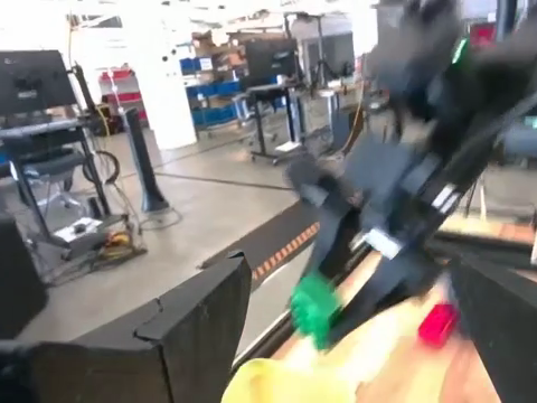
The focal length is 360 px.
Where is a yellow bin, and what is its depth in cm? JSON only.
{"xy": [266, 382], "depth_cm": 39.9}
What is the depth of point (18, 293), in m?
2.033
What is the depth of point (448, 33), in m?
0.219
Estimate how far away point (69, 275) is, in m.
2.542
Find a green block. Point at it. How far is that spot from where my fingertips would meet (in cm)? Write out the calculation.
Where the fingertips would meet: at (354, 268), depth ≈ 11.0 cm
Green block: at (316, 306), depth ≈ 25.1 cm
Ahead = object depth − fingertip depth = 25.1 − 11.0 = 14.1 cm
Right of the fingertips ≈ -1.4 cm
Down from the fingertips ≈ 5.1 cm
Total distance = √(ahead² + right² + down²) = √(14.1² + (-1.4)² + 5.1²) = 15.1 cm
